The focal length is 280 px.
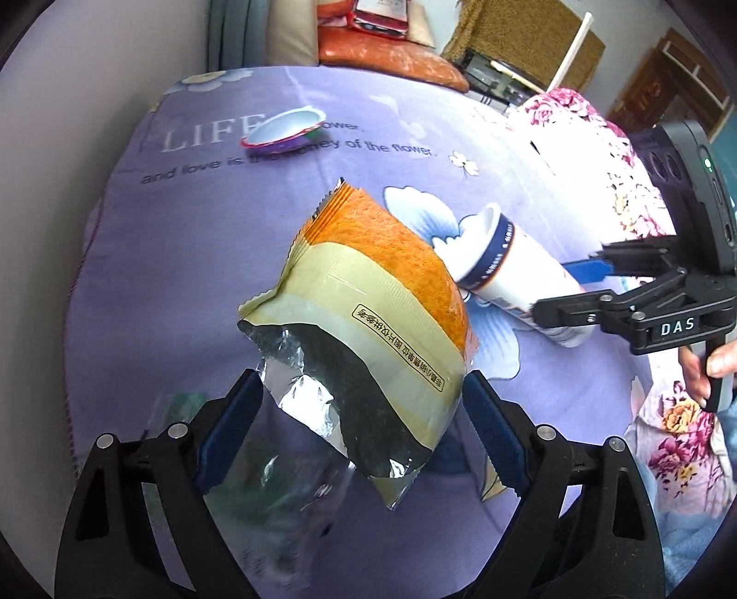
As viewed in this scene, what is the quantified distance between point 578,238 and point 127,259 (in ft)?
1.533

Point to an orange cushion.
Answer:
[387,55]

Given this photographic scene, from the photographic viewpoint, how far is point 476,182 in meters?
0.263

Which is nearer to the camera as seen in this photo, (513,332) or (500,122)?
(513,332)

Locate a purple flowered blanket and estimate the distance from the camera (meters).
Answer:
(184,258), 0.148 meters

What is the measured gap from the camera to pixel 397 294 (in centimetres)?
10.0

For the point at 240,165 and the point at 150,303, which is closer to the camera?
the point at 150,303

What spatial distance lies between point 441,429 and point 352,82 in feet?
1.368

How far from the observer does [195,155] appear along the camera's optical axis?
0.616ft

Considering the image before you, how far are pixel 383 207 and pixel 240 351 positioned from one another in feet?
0.460

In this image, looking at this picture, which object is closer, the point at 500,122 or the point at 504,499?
the point at 504,499

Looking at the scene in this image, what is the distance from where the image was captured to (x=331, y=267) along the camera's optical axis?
10.1 centimetres

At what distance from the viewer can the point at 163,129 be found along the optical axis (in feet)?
0.638

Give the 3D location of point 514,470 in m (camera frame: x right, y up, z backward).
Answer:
(0.043, -0.048, -0.060)

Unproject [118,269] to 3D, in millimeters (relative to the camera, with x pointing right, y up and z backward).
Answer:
(-155, 20, -131)

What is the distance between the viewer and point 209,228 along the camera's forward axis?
0.161 metres

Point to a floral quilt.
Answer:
(622, 194)

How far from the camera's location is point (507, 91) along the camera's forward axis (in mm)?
1190

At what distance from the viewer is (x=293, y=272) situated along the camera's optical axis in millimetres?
107

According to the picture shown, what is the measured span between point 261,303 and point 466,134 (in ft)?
1.175
